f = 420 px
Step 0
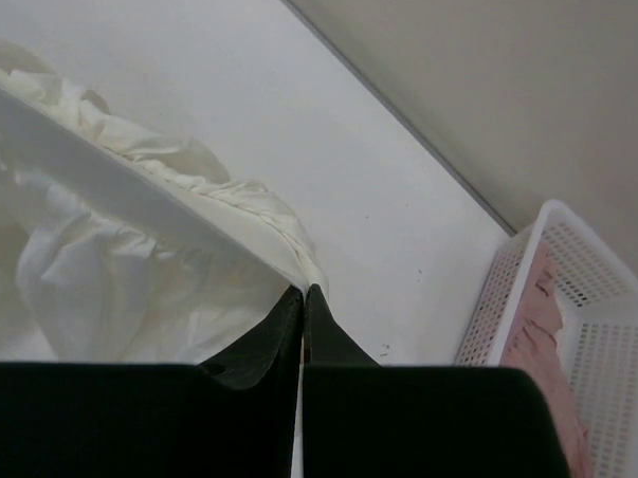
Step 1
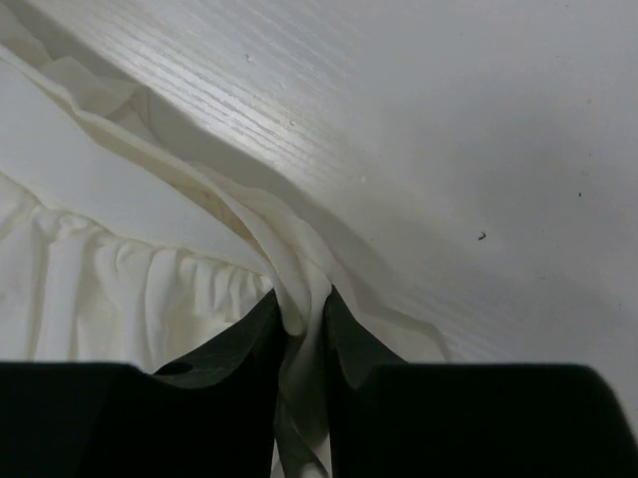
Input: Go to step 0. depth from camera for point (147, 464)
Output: 2.9 cm
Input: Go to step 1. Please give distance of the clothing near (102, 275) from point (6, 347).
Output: 5.4 cm
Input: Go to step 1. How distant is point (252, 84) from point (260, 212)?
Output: 4.9 cm
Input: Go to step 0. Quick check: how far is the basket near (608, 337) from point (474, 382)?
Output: 73.9 cm
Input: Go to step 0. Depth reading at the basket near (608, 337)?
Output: 62.0 cm
